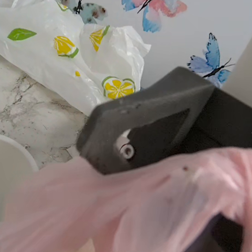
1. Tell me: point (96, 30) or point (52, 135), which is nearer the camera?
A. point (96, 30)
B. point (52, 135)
B
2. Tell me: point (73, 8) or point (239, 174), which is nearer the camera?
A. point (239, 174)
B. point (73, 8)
A
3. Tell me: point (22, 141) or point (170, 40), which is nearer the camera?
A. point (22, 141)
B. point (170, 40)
A
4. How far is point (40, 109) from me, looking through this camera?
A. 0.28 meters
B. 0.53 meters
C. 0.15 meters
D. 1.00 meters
B
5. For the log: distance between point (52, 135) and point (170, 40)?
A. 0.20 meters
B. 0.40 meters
B
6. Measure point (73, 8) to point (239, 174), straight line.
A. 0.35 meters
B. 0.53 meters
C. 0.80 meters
C
